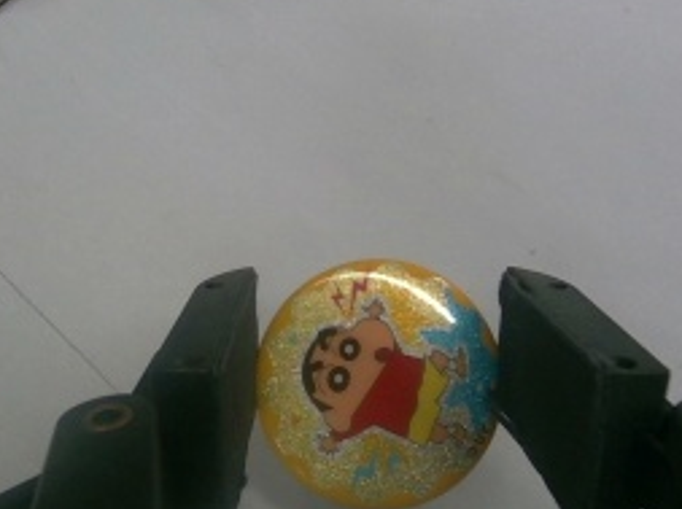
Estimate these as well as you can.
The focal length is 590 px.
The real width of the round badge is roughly 3.5 cm.
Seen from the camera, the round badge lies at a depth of 8.5 cm.
